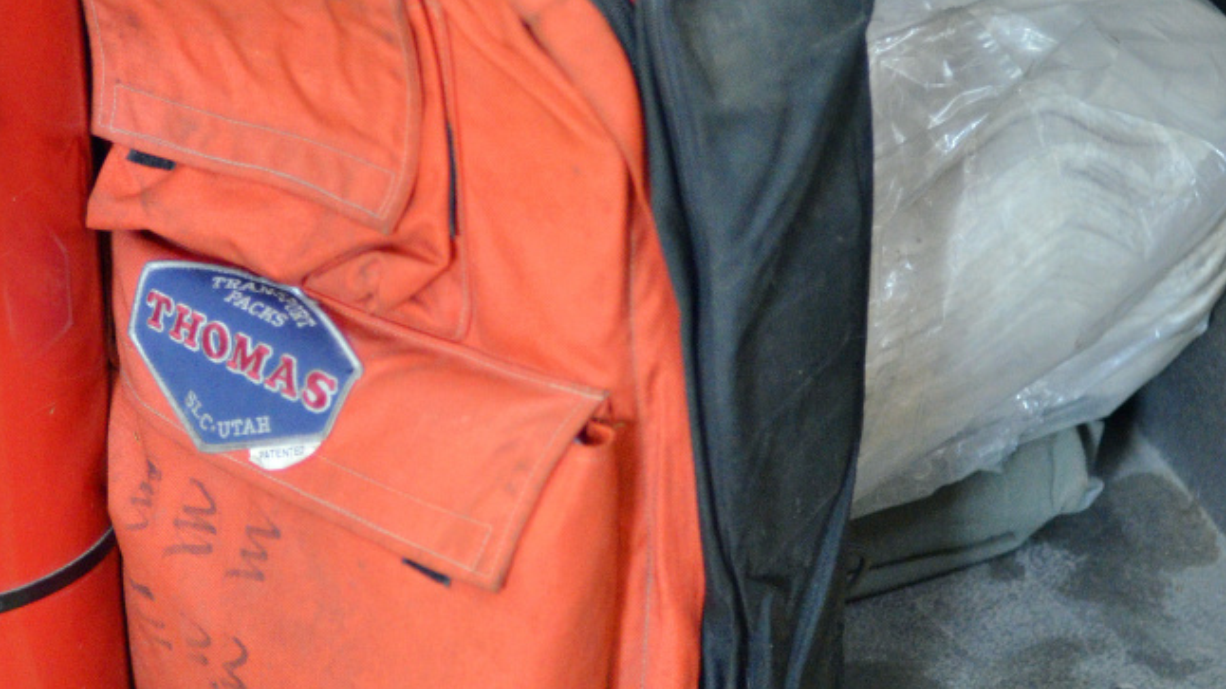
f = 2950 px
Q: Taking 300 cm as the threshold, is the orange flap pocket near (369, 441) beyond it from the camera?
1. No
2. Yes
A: 1. No
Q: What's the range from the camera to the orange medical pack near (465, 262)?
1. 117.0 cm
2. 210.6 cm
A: 1. 117.0 cm
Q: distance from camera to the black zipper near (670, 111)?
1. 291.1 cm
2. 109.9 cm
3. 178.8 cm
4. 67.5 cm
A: 2. 109.9 cm
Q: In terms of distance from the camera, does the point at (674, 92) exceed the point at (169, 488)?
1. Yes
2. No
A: 2. No
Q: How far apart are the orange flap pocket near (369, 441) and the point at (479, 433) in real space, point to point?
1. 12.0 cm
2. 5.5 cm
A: 2. 5.5 cm
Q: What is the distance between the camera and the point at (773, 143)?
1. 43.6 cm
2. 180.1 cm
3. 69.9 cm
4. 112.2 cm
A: 4. 112.2 cm
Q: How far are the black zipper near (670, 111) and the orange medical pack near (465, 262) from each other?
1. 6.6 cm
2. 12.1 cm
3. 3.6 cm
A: 2. 12.1 cm
